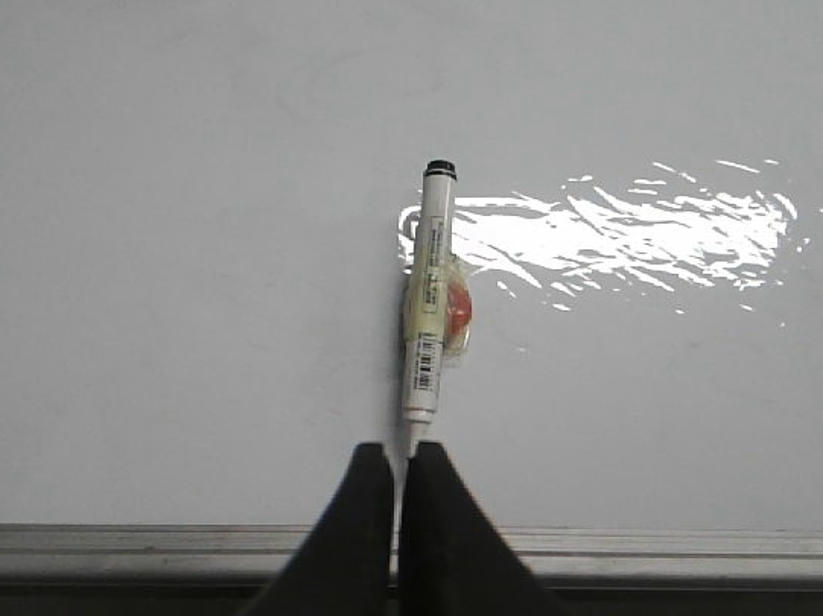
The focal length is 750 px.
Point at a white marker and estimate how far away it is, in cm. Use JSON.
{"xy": [426, 294], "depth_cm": 30.9}
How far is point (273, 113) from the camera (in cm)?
36.9
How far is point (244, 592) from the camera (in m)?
0.281
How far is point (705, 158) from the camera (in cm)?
37.7
